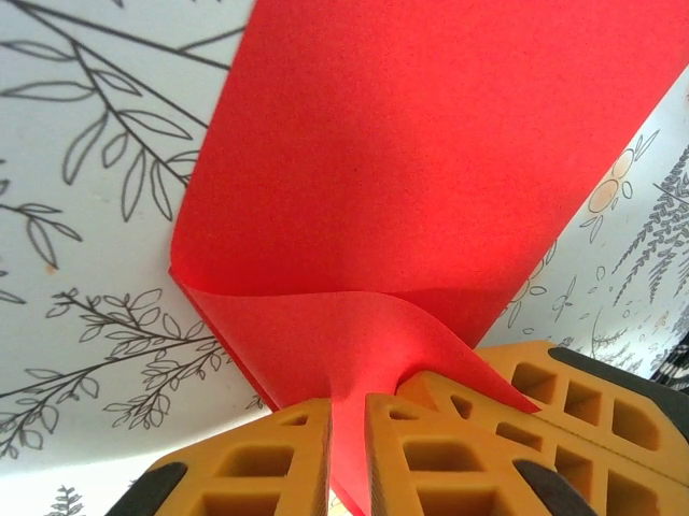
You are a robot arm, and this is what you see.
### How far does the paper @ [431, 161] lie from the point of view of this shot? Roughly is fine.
3 inches

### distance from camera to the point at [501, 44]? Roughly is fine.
3 inches

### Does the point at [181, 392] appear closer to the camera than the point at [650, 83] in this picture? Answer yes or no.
yes

